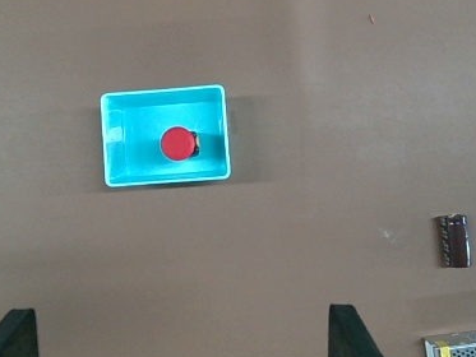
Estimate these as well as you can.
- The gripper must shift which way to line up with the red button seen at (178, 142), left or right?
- left
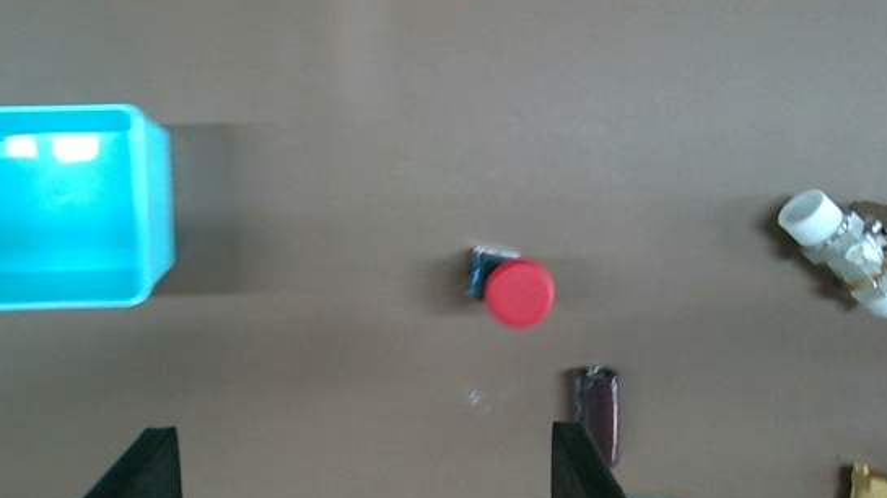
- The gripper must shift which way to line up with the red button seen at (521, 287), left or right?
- right
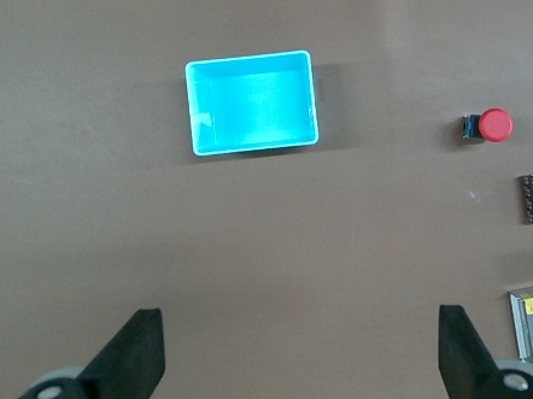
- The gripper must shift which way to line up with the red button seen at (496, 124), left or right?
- right
